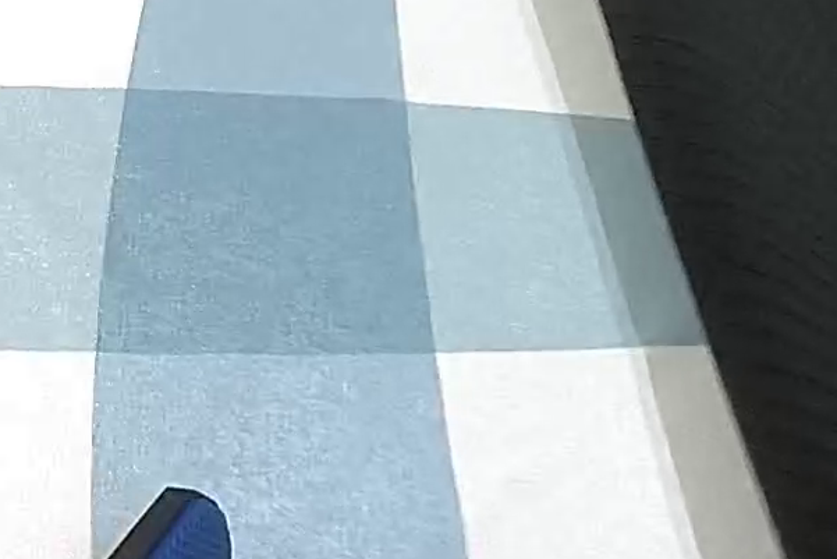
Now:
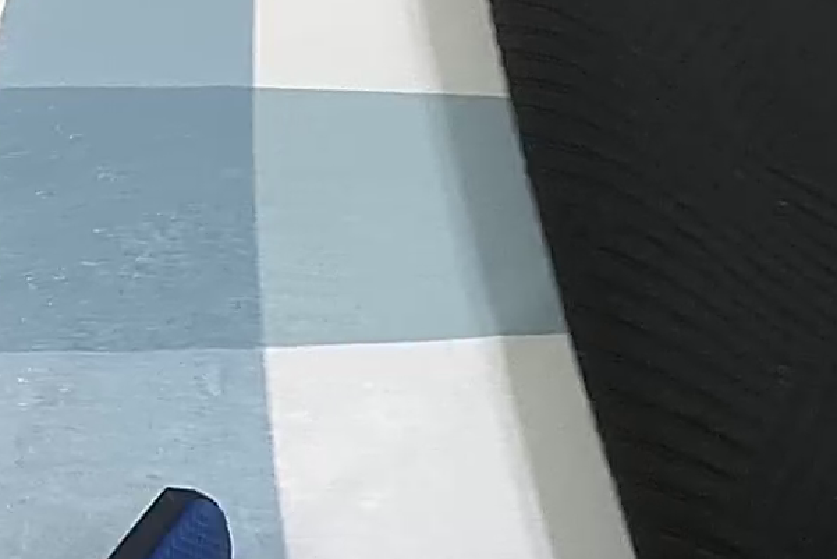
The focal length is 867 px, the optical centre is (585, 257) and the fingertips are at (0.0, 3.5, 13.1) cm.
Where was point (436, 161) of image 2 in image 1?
[572, 178]
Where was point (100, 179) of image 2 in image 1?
[254, 184]
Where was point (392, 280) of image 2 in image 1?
[545, 292]
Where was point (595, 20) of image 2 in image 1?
[716, 50]
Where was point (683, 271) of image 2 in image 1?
[816, 290]
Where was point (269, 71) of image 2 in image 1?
[410, 86]
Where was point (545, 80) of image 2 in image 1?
[666, 104]
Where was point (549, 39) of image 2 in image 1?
[666, 67]
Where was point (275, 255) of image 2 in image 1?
[437, 265]
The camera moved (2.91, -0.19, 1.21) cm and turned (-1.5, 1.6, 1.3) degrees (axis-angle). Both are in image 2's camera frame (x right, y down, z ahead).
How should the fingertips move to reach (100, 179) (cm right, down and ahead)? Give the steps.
Match in image 1: (254, 184)
Lens distortion: too large to triangulate
Depth by eye ≈ 17.3 cm
Right of the camera ≈ -10.9 cm
Down from the camera ≈ -1.8 cm
From the fingertips = (right, down, depth) - fingertips = (-10.9, -1.8, 17.3) - (0.0, 3.5, 13.1) = (-10.9, -5.3, 4.2) cm
Between the fingers? no
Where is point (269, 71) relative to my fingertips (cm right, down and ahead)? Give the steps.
Match in image 1: (410, 86)
Lens distortion: too large to triangulate
Depth by eye ≈ 20.8 cm
Right of the camera ≈ -8.1 cm
Down from the camera ≈ -4.7 cm
From the fingertips = (right, down, depth) - fingertips = (-8.1, -4.7, 20.8) - (0.0, 3.5, 13.1) = (-8.1, -8.2, 7.7) cm
Between the fingers? no
